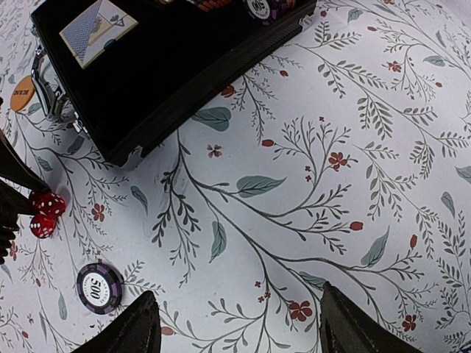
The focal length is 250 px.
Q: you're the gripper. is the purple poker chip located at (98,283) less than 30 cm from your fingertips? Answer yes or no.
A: Yes
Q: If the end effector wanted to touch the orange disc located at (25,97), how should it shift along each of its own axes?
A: Left: 24.5 cm, up: 8.0 cm, forward: 16.6 cm
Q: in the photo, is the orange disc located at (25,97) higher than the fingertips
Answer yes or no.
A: Yes
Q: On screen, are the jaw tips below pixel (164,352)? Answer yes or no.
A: No
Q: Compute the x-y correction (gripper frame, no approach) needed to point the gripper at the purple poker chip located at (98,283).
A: Left: 10.2 cm, down: 5.1 cm
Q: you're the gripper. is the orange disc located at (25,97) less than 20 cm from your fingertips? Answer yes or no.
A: No
